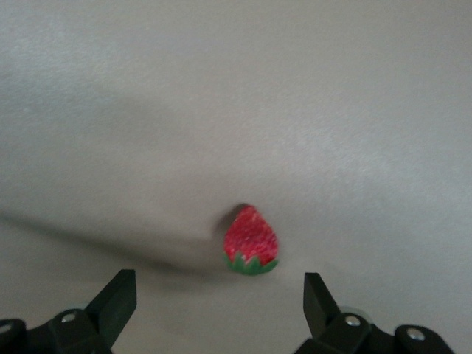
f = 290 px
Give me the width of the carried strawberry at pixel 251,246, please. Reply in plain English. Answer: To grasp the carried strawberry at pixel 251,246, the gripper must open about 3 cm.
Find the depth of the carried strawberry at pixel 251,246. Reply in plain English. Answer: Looking through the camera, the carried strawberry at pixel 251,246 is about 14 cm away.
